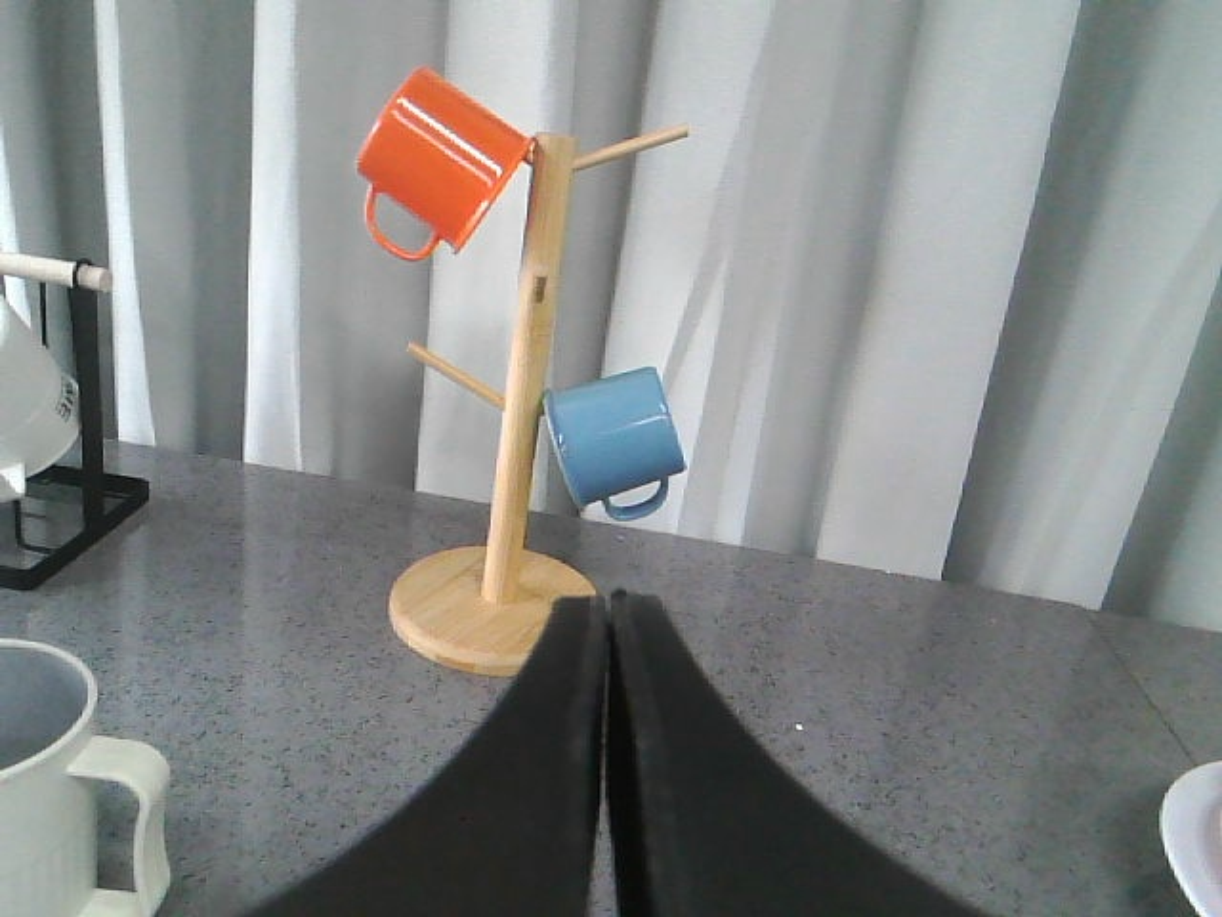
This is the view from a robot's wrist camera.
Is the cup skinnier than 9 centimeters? yep
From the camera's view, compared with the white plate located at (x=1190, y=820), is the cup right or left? left
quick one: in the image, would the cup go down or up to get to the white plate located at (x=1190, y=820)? down
